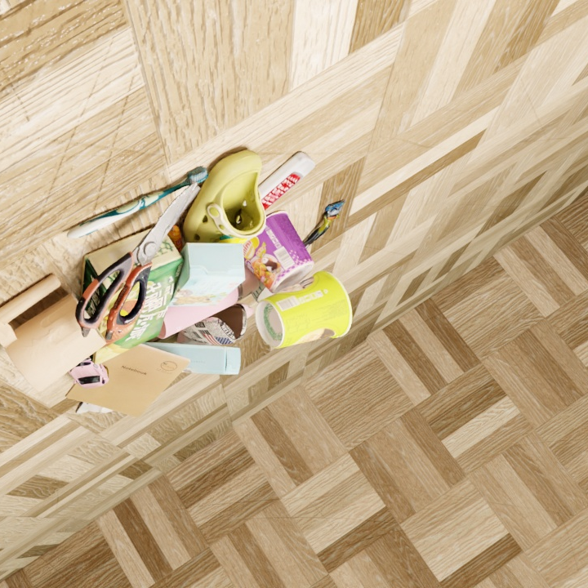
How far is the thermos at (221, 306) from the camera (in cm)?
122.9
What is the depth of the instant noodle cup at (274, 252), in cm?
120.2
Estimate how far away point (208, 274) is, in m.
0.989
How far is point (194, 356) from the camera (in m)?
1.317
